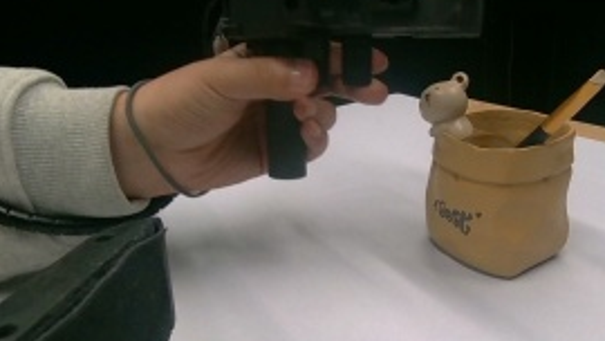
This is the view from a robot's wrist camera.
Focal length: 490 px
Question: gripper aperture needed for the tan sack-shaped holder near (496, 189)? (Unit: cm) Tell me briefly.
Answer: 7.7 cm, roughly.

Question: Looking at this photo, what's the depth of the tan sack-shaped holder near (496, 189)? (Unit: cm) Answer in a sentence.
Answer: That's 25.2 cm.

